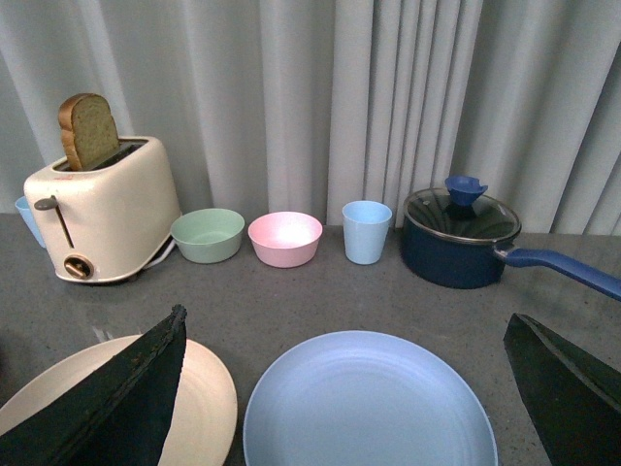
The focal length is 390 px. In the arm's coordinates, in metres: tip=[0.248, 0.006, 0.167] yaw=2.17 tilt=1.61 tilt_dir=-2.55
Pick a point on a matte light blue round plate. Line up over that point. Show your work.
Matte light blue round plate: at (361, 398)
Going straight down, the gripper lands: below the image
Offset right in the image ≈ 0.036 m
Offset up in the image ≈ 0.189 m
Image right, in the arm's axes = (cos(yaw), sin(yaw)) = (cos(2.17), sin(2.17)) = (-0.564, 0.826)
Image up, in the arm's axes = (-sin(yaw), cos(yaw)) = (-0.826, -0.564)
Move = offset right × image right + offset up × image up = 0.036 × (-0.564, 0.826) + 0.189 × (-0.826, -0.564) = (-0.176, -0.077) m
Target = tip + move = (0.248, 0.006) + (-0.176, -0.077) = (0.072, -0.071) m
Length of the move = √((-0.176)² + (-0.077)²) = 0.192 m
Lined up before moving (within 0.02 m)? 0.192 ≥ 0.02, so no
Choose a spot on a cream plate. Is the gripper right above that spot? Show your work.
Cream plate: at (199, 439)
Going straight down, the gripper lands: below the image
Offset right in the image ≈ -0.114 m
Offset up in the image ≈ 0.141 m
Image right, in the arm's axes = (cos(yaw), sin(yaw)) = (cos(2.17), sin(2.17)) = (-0.564, 0.826)
Image up, in the arm's axes = (-sin(yaw), cos(yaw)) = (-0.826, -0.564)
Move = offset right × image right + offset up × image up = -0.114 × (-0.564, 0.826) + 0.141 × (-0.826, -0.564) = (-0.052, -0.174) m
Target = tip + move = (0.248, 0.006) + (-0.052, -0.174) = (0.196, -0.168) m
Length of the move = √((-0.052)² + (-0.174)²) = 0.182 m
Lined up (within 0.02 m)? 0.182 ≥ 0.02, so no
